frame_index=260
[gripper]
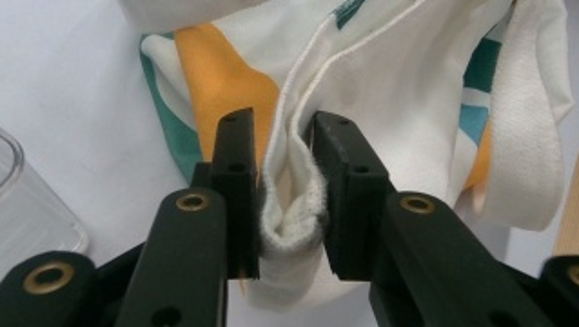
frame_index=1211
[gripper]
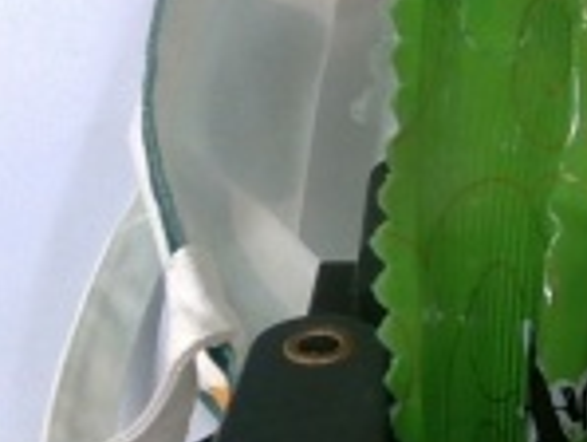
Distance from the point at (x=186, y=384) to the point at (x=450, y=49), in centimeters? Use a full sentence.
Going straight from the point at (x=450, y=49) to the point at (x=186, y=384) covers 13.6 cm.
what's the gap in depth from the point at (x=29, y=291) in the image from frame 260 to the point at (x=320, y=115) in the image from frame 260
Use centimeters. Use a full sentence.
The range offset of the point at (x=320, y=115) in the image from frame 260 beyond the point at (x=29, y=291) in the image from frame 260 is 6.1 cm.
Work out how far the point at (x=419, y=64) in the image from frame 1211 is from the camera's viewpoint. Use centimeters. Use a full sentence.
The range from the camera to the point at (x=419, y=64) in the image from frame 1211 is 8.0 cm.
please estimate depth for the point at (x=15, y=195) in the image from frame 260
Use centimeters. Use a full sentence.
The image puts the point at (x=15, y=195) in the image from frame 260 at a depth of 17.3 cm.
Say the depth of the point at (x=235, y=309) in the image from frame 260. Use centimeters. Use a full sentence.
Looking through the camera, the point at (x=235, y=309) in the image from frame 260 is about 17.0 cm away.
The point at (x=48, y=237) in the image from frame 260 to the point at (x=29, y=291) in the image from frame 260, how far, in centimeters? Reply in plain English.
Straight-line distance, the point at (x=48, y=237) in the image from frame 260 to the point at (x=29, y=291) in the image from frame 260: 13.5 cm.
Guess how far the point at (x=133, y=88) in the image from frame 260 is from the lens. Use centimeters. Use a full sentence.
The distance from the camera to the point at (x=133, y=88) in the image from frame 260 is 21.3 cm.
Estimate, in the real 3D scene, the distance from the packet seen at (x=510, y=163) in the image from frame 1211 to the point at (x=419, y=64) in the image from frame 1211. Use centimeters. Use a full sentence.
In the real scene, the packet seen at (x=510, y=163) in the image from frame 1211 and the point at (x=419, y=64) in the image from frame 1211 are separated by 1.5 cm, point to point.
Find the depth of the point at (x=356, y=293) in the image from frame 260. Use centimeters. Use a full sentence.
From where the picture was taken, the point at (x=356, y=293) in the image from frame 260 is about 18.5 cm away.
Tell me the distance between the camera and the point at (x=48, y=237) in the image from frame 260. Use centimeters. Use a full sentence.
Looking through the camera, the point at (x=48, y=237) in the image from frame 260 is about 16.8 cm away.
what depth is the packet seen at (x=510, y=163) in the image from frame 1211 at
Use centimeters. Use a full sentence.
Seen from the camera, the packet seen at (x=510, y=163) in the image from frame 1211 lies at a depth of 8.7 cm.
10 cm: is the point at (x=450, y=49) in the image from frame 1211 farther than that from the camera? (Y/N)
N.
